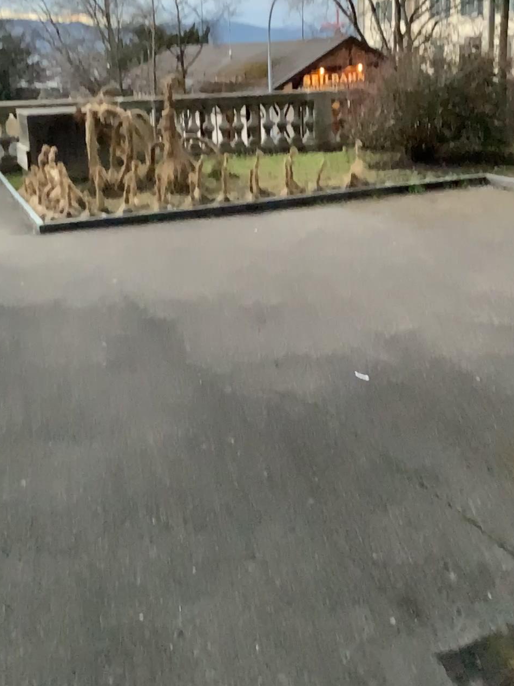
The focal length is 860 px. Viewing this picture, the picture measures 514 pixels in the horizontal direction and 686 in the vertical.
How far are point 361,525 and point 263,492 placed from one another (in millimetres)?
399

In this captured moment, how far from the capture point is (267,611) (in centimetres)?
247

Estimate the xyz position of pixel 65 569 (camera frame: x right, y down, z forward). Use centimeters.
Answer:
(-58, 68, 268)

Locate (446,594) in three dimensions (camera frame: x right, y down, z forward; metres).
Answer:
(0.54, 0.71, 2.51)

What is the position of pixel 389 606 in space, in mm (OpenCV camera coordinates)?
(371, 733, 2467)

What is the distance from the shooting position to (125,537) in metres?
2.85

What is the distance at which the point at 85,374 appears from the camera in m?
4.32

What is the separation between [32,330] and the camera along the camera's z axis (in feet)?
16.6

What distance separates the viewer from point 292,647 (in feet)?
7.60

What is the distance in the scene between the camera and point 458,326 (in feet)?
16.0

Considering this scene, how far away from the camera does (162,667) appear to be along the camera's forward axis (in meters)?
2.26

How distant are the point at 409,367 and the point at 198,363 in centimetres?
107

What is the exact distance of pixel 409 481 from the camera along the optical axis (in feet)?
10.3

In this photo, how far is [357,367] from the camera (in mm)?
4308
